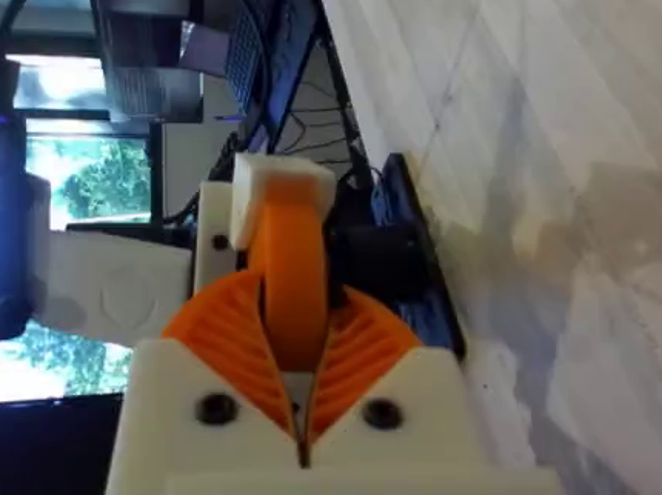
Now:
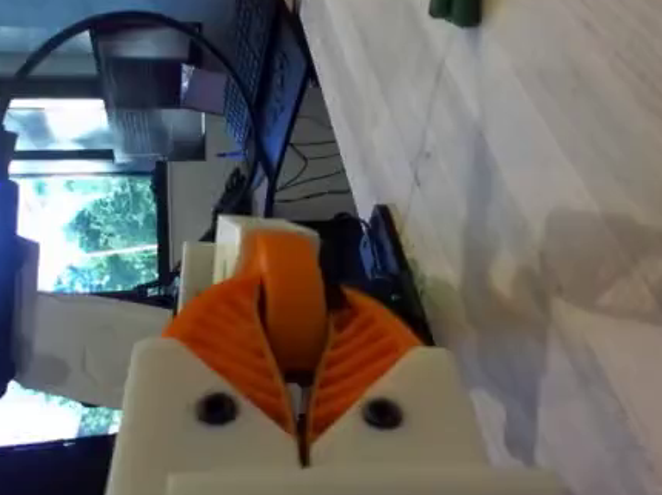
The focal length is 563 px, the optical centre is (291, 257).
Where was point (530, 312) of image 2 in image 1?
[557, 252]
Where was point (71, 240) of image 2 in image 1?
[60, 206]
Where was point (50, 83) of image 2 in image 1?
[45, 39]
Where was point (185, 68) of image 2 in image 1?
[185, 25]
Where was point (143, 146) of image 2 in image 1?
[140, 107]
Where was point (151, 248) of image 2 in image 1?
[142, 215]
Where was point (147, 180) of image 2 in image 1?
[141, 144]
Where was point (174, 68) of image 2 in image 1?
[174, 26]
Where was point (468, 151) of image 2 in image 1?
[497, 90]
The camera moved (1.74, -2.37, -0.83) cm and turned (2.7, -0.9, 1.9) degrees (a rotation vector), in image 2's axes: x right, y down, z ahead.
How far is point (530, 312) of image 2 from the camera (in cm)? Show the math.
In image 1: (557, 252)
Lens distortion: small
Without the rotation = (557, 252) rotated by (-2.7, 0.9, -1.9) degrees = (568, 270)
Disparity in y = 270 - 312 = -42 px
Pixels from centre = 270 - 257 = 13 px
Depth = (focal length * move down - pixels from centre * move ahead) / disparity = (563 * (-2.37) - 13 * (-0.83)) / (-42) = (-1334.31 - (-10.79)) / (-42) = -1323.52 / (-42) = 31.5 cm
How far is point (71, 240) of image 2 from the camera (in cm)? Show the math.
In image 1: (60, 206)
Lens distortion: small
Without the rotation = (60, 206) rotated by (-2.7, 0.9, -1.9) degrees = (70, 240)
Disparity in x = 70 - 71 = -1 px, too small to triangulate
Estimated depth: about 347.8 cm
